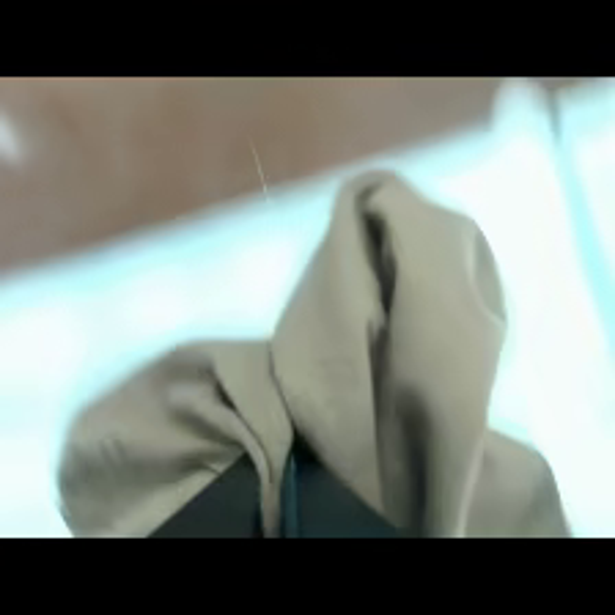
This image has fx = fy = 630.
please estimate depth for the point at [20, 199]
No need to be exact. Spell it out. Forty-seven centimetres.
